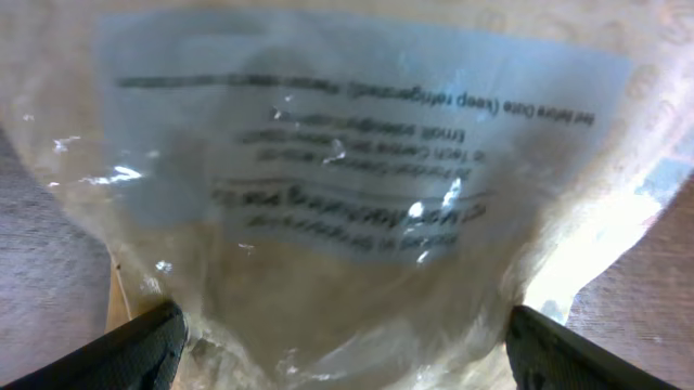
the surface at [105, 101] to the pale printed label at [358, 141] dist: 6.0 centimeters
camera range to the pale printed label at [358, 141]: 8.4 centimeters
the surface at [459, 328] camera distance: 9.4 centimeters
range to the surface at [524, 164]: 8.7 centimeters
estimated 3D distance, the surface at [394, 134] to the surface at [459, 328]: 5.5 centimeters
the surface at [394, 134] range from camera: 8.3 centimeters
Euclidean distance the surface at [297, 40] to the surface at [524, 164]: 6.2 centimeters
